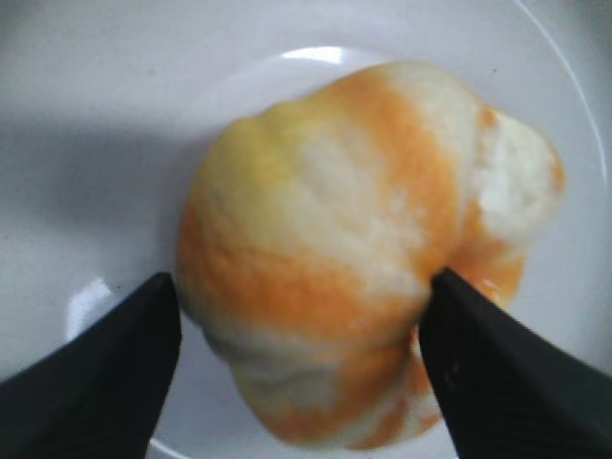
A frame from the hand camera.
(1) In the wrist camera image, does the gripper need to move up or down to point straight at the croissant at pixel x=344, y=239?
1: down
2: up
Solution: 2: up
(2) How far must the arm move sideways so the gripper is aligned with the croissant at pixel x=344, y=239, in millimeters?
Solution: 8 mm to the right
